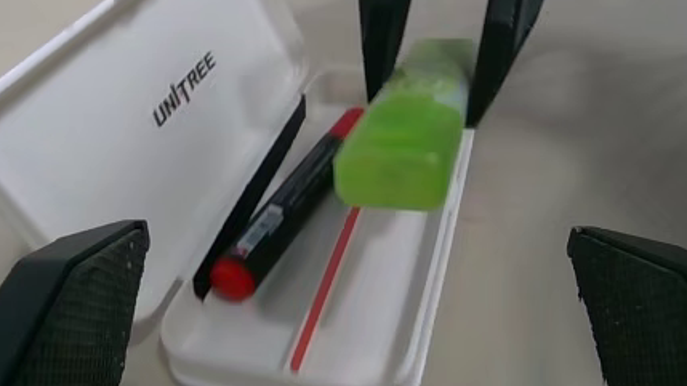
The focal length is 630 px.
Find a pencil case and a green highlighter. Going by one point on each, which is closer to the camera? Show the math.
Pencil case: pixel (415, 317), depth ≈ 20.2 cm
Green highlighter: pixel (407, 132), depth ≈ 16.8 cm
Depths: 16.8 < 20.2
Closer: green highlighter
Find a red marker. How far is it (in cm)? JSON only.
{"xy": [282, 209], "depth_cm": 24.4}
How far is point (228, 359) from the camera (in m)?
0.194
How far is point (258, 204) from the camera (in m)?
0.268
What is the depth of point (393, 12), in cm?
20.8
